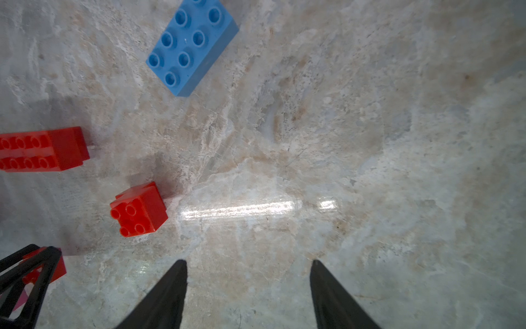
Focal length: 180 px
- Nudging the square red lego brick near 137,207 sideways with fingers on its right side in the camera's view: away from the gripper or toward the gripper?
- away from the gripper
- If a laser dot intended for the square red lego brick near 137,207 fell on the longer red block near 48,150, would the dot be off to the left or right of where it should be?
- left
- If this photo is mirrored horizontally, which side of the longer red block near 48,150 will the longer blue plastic brick near 201,29 be on, right or left?
- left
- Ranked by vertical place in the image, with rank 1 nearest the top edge, which of the longer blue plastic brick near 201,29 or the square red lego brick near 137,207 has the lower-numbered rank?
- the longer blue plastic brick
